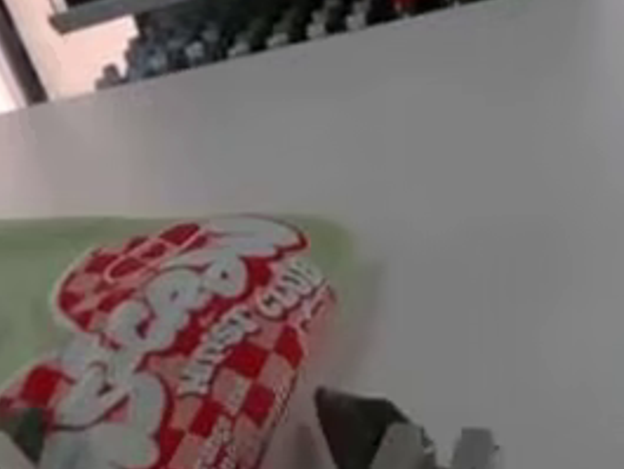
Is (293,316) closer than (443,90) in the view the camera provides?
Yes

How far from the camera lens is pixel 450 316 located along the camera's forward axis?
0.874 ft

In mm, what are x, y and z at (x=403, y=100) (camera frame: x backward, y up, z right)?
(-417, 69, 45)

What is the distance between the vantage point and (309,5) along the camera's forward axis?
1441 mm

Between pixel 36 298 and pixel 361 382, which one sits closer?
pixel 361 382

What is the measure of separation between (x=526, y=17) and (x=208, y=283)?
0.284 meters

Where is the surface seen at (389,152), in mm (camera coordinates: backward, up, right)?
(-374, 38, 34)

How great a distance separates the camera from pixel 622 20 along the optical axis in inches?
16.41

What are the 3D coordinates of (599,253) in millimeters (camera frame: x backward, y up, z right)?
(-273, -6, 90)

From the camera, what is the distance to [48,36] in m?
2.173

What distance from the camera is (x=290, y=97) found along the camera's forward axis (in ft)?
1.536

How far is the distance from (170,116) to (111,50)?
1669 mm

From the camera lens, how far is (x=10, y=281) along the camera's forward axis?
318 millimetres

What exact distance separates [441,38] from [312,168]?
139 millimetres

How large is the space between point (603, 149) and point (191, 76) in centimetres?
32.0

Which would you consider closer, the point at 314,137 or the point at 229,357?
the point at 229,357

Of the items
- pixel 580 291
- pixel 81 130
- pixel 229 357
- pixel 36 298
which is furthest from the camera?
pixel 81 130

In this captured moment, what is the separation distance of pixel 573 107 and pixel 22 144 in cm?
38.3

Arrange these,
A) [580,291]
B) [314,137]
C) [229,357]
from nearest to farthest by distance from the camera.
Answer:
[229,357] < [580,291] < [314,137]

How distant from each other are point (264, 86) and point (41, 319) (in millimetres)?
253

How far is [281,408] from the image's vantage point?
0.772ft

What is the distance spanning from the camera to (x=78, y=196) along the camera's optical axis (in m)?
0.446

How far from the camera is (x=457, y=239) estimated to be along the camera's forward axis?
0.301m
